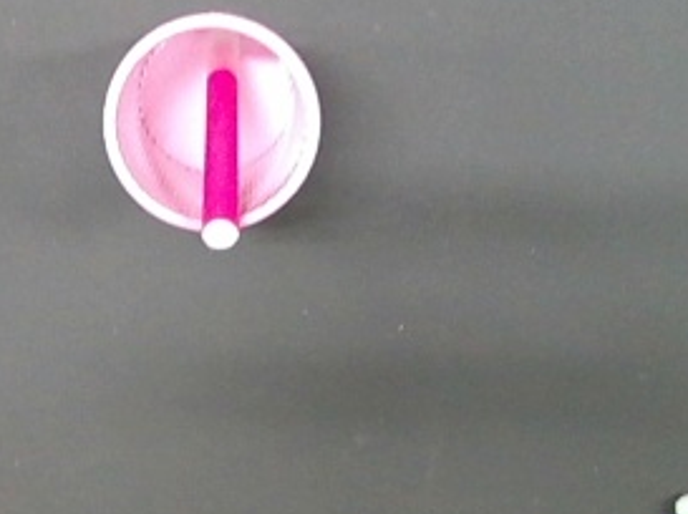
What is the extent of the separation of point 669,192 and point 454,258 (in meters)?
0.113

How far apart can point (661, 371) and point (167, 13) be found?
0.328 m

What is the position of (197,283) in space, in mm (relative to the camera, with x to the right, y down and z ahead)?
(-80, 14, 524)

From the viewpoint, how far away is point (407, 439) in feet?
1.845

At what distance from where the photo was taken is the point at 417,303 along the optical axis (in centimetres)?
54.0

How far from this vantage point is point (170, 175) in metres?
0.459

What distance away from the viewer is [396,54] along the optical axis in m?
0.502

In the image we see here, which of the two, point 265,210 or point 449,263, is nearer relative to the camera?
point 265,210

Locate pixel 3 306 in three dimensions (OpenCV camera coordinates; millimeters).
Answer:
(-187, 27, 516)

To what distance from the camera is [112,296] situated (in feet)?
1.709

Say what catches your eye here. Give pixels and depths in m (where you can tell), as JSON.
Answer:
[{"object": "cup", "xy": [139, 129]}, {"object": "marker", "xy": [217, 152], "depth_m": 0.414}]

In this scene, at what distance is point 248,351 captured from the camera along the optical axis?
1.766 feet

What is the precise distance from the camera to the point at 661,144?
0.530m

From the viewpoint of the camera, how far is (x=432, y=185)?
52.3 centimetres

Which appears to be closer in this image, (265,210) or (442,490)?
(265,210)

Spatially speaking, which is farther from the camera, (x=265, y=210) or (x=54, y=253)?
(x=54, y=253)

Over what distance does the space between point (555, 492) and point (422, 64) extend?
257 mm

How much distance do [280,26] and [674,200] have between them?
0.222 meters
